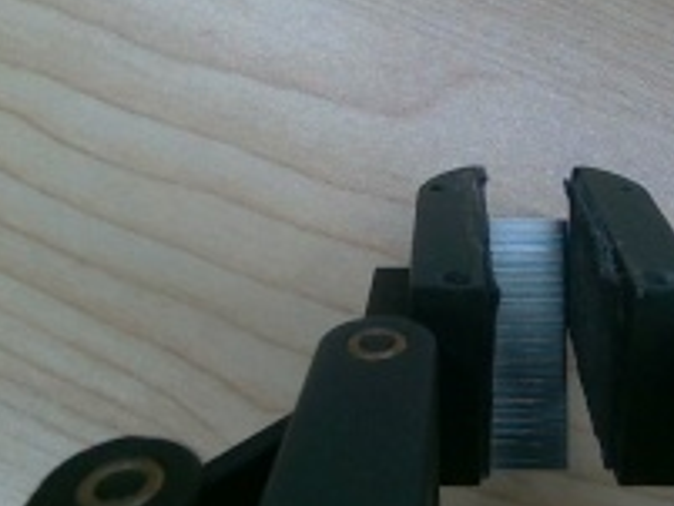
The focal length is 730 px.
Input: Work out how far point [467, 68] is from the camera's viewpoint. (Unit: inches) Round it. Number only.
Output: 5
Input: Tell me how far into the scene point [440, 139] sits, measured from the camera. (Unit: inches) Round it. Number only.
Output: 5
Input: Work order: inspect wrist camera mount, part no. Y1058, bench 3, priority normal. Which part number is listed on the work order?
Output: Y1058
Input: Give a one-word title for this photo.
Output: Gripper
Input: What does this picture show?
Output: A black robotic gripper has its two fingers on either side of a silvery, finely ridged strip on a light wood-grain surface.
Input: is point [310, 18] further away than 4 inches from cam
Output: yes
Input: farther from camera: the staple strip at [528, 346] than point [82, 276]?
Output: no
